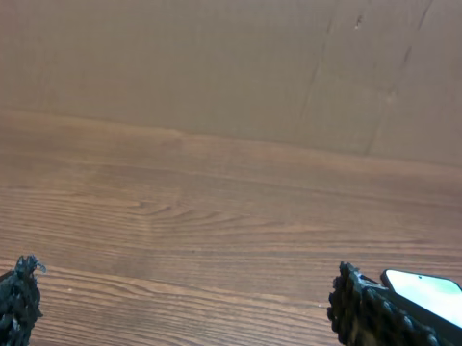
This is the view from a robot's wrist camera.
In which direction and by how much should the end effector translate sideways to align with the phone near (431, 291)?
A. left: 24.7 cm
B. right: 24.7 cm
B
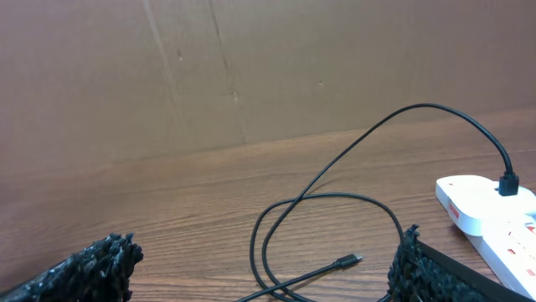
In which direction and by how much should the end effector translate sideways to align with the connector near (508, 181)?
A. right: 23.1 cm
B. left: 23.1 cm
A
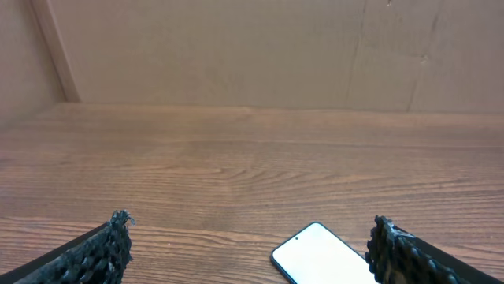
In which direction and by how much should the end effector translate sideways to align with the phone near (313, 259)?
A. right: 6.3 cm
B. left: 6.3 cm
A
